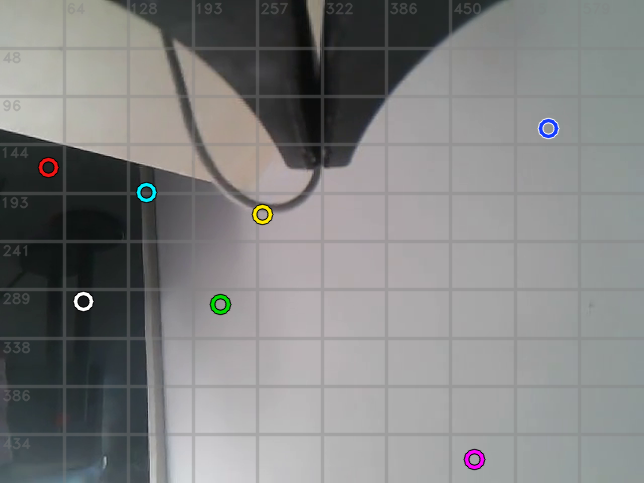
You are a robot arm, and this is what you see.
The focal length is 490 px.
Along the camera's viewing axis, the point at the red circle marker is two thousand two hundred fourteen millimetres out.
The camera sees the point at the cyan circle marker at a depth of one thousand seven hundred fifty-seven millimetres.
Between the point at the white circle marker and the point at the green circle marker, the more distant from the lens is the point at the white circle marker.
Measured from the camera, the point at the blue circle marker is five hundred fifty-three millimetres away.
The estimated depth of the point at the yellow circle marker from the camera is one thousand seventy-eight millimetres.
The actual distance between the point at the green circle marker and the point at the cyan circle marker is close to seven hundred sixty-nine millimetres.
